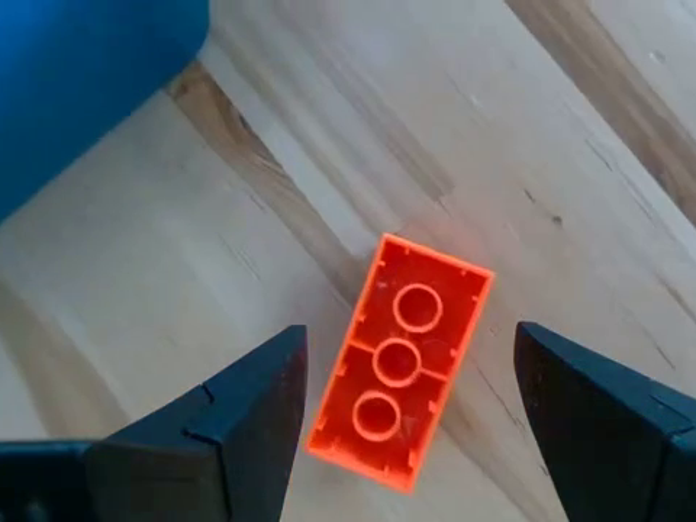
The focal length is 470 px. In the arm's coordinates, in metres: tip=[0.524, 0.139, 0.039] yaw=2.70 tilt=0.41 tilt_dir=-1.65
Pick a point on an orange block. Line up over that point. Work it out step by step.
Orange block: at (422, 302)
Spot straight below the gripper: (422, 330)
Gap right in the picture ≈ 0.001 m
Gap up in the picture ≈ 0.008 m
Picture right, in the arm's axes = (cos(yaw), sin(yaw)) = (cos(2.70), sin(2.70)) = (-0.904, 0.427)
Picture up, in the arm's axes = (-sin(yaw), cos(yaw)) = (-0.427, -0.904)
Move = gap right × picture right + gap up × picture up = 0.001 × (-0.904, 0.427) + 0.008 × (-0.427, -0.904) = (-0.004, -0.007) m
Target = tip + move = (0.524, 0.139) + (-0.004, -0.007) = (0.520, 0.132) m
Length of the move = √((-0.004)² + (-0.007)²) = 0.008 m
Lined up already (within 0.02 m)? 0.008 < 0.02, so yes
